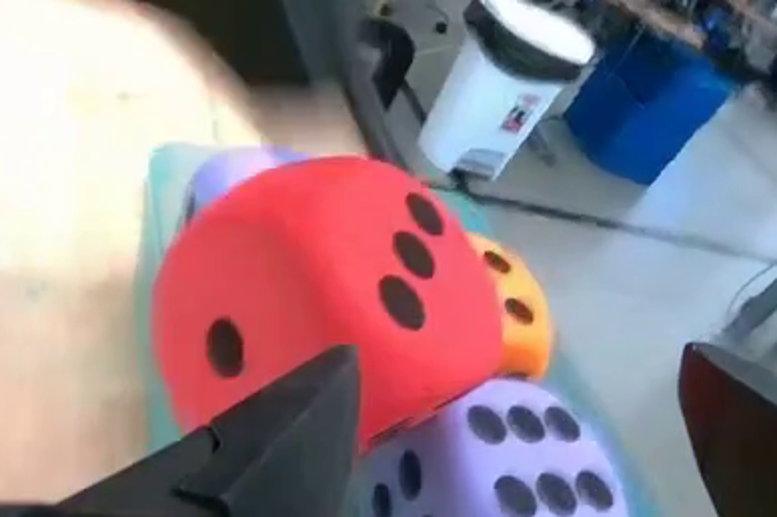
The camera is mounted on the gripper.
The distance from the fingertips to the red die at 321,315 is 0.07 m.
The scene depth at the purple die at 493,495 is 0.22 m.
